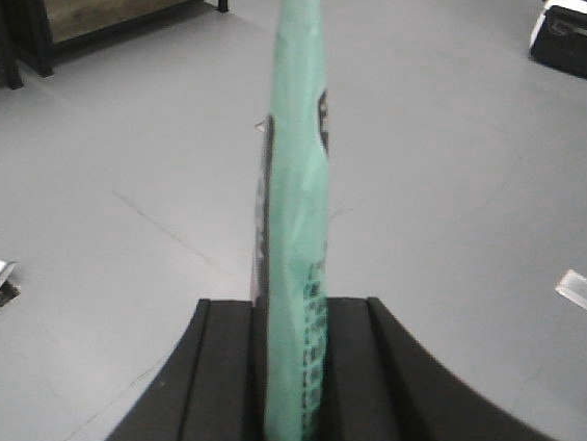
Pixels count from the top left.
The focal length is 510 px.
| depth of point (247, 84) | 218.1 centimeters |
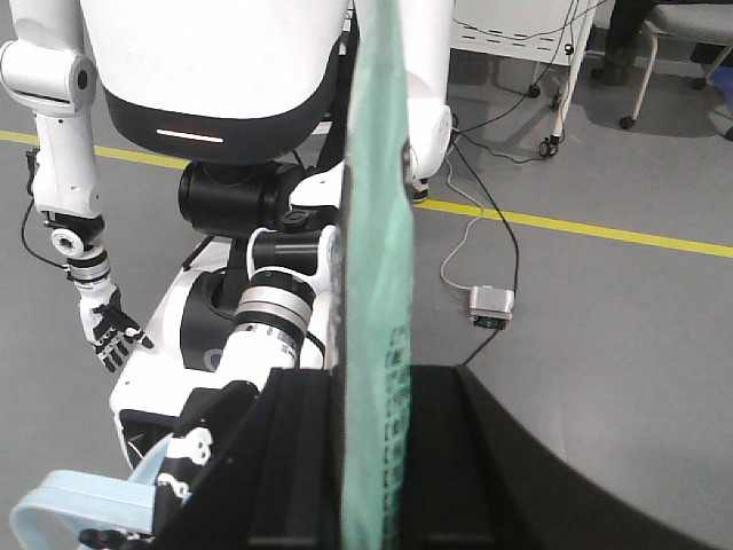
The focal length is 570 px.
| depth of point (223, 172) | 77.9 centimeters |
